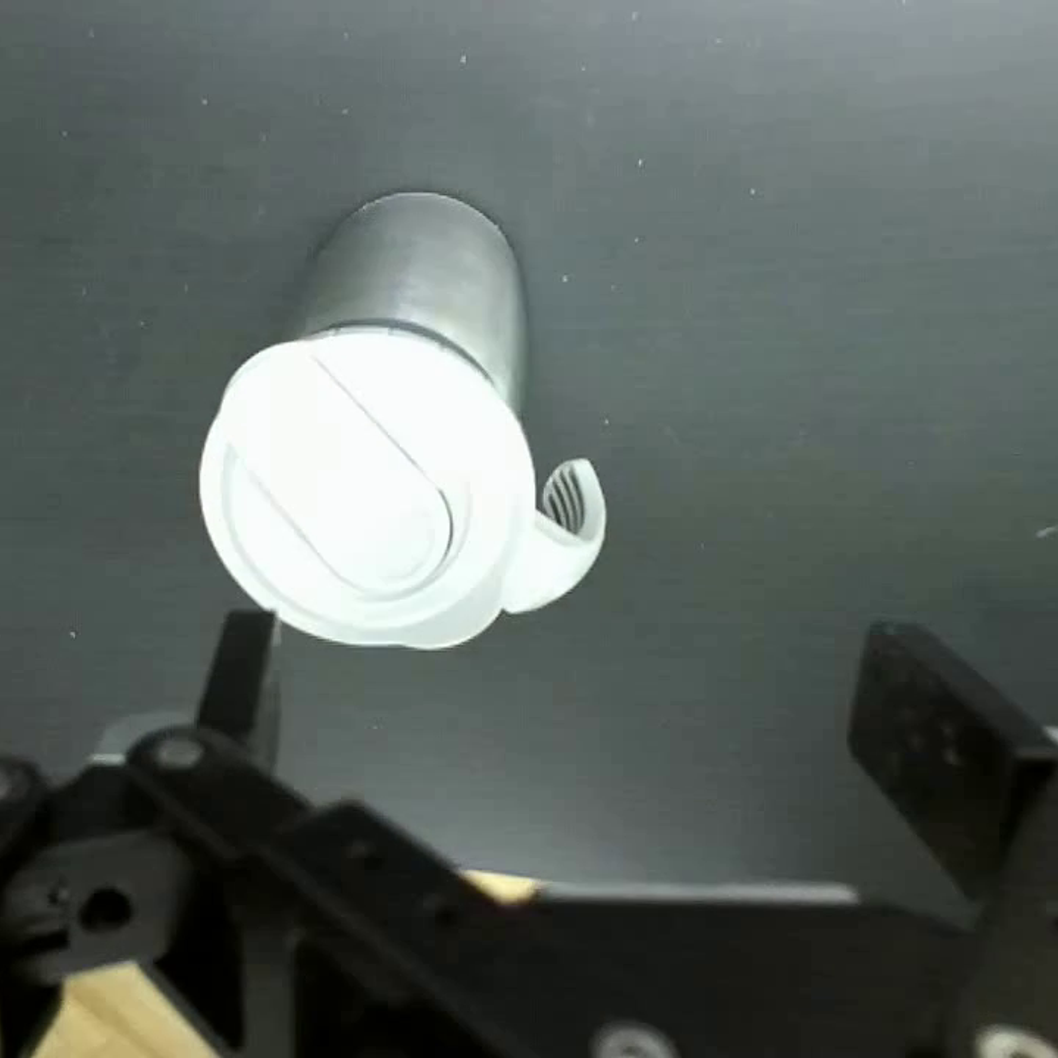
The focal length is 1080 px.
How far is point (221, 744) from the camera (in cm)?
11.7
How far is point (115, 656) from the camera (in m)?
0.60
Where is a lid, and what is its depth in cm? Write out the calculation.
Pixel: (368, 468)
Edges: (209, 432), (519, 535)
Apparent size = √((519 − 209)² + (535 − 432)²) = 327 px
Actual size ≈ 8.4 cm
Depth = focal length × actual size ÷ apparent size = 1080 × 8.4 ÷ 327 = 27.7 cm
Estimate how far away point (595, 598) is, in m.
0.56
